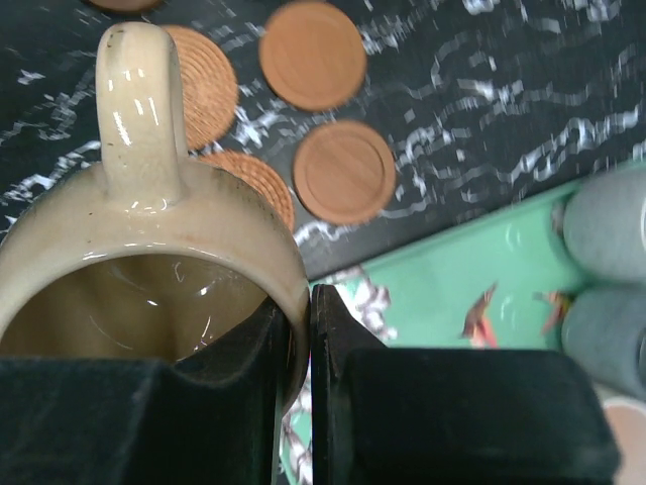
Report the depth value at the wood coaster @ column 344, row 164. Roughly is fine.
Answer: about 34 centimetres
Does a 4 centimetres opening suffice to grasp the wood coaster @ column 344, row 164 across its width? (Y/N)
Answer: N
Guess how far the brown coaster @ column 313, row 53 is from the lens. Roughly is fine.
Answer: about 33 centimetres
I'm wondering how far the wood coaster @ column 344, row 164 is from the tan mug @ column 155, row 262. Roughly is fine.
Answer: about 21 centimetres
